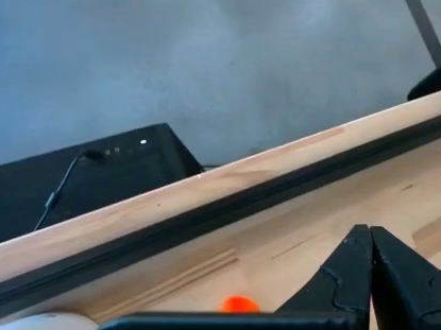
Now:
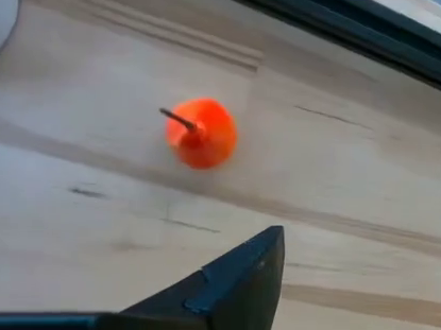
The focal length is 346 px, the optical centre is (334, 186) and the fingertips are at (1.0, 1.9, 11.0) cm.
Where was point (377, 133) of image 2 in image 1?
[323, 233]
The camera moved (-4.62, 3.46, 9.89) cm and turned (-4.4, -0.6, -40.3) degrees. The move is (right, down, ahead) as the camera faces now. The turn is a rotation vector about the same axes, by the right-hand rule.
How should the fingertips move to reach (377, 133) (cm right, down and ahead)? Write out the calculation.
Same point in image 1: (323, 233)
Lens distortion: small
Corrected for the turn = (323, 233) rotated by (4.4, 0.6, 40.3) degrees = (308, 191)
Shift in x = 308 − 377 = -69 px
Pixels from centre = 308 − 334 = -26 px
Depth = (focal length × move right − pixels from centre × move ahead) / shift = (346 × (-4.62) − (-26) × 9.89) / (-69) = (-1598.52 − (-257.14)) / (-69) = -1341.38 / (-69) = 19.4 cm
Right of the camera = (x − centre x) × depth / focal length = (377 − 334) × 19.4 / 346 = 2.4 cm
Down from the camera = (y − centre y) × depth / focal length = (133 − 186) × 19.4 / 346 = -3.0 cm
Offset = (right, down, depth) − fingertips = (2.4, -3.0, 19.4) − (1.0, 1.9, 11.0) = (1.4, -4.9, 8.4) cm
Between the fingers? no
